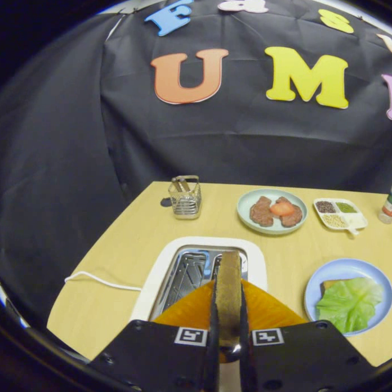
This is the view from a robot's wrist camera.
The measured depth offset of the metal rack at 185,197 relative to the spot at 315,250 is 139 mm.
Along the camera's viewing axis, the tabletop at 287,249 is 365 mm out.
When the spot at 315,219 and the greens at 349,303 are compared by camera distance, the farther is the spot at 315,219.
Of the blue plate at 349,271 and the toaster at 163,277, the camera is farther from the blue plate.
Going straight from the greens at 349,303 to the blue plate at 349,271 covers 102 mm.
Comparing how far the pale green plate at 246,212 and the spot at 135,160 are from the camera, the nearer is the pale green plate at 246,212.
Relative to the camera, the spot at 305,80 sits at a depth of 475 mm.
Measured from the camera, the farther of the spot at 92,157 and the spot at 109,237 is the spot at 92,157.
